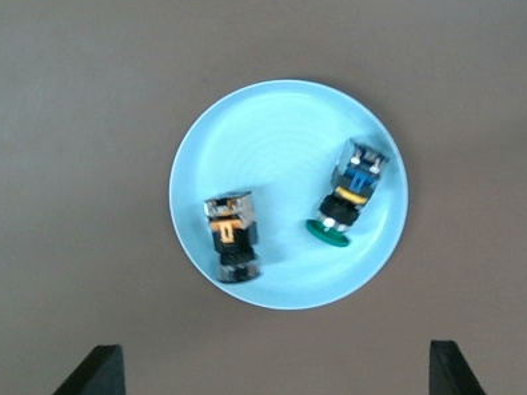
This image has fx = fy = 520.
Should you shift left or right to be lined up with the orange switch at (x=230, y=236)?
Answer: I'm going with left.
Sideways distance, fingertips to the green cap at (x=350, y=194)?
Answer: Approximately 0.038m to the right.
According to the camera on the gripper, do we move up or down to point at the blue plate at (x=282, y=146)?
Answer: The answer is up.
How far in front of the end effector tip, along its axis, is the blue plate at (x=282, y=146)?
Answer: About 0.249m along the axis.
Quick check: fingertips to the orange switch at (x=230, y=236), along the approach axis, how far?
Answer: About 0.219m along the axis.
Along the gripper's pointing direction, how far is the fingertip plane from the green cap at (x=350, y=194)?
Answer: The green cap at (x=350, y=194): 0.217m.
